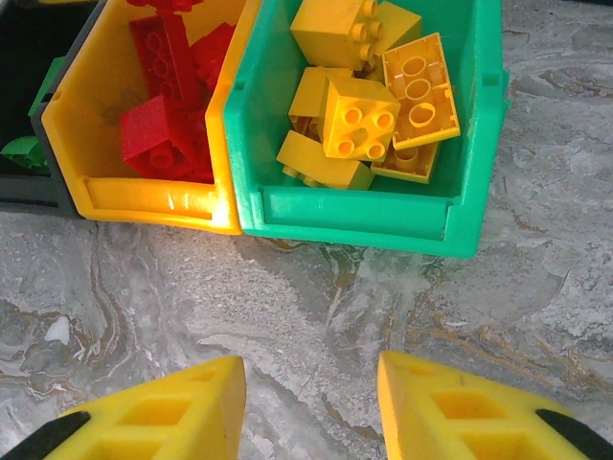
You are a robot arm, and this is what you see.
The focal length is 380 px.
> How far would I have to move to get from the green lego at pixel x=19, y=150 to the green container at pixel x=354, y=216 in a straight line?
0.278 m.
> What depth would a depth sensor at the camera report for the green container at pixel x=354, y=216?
0.181 m.
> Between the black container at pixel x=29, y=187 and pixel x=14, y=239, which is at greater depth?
Pixel x=14, y=239.
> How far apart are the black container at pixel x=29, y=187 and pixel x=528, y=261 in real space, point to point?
0.318 m.
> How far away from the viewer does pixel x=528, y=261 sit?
0.190 m.
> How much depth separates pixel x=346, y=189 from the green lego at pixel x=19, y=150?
0.095 m.
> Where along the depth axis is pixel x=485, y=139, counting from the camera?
0.145 m.
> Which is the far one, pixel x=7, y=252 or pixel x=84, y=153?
Pixel x=7, y=252.
